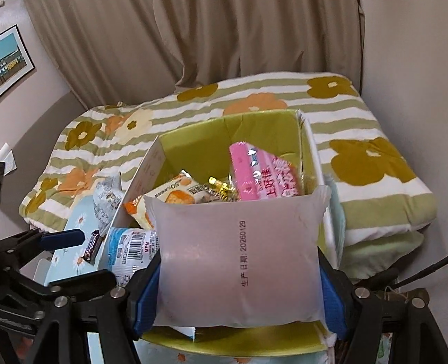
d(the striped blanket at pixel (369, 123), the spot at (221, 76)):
1.075m
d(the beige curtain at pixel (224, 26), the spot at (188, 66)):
0.365m
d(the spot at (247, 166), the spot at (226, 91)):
1.008m
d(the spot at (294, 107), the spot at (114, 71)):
1.454m
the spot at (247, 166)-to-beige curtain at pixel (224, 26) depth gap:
0.836m
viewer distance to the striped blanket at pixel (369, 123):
0.666m
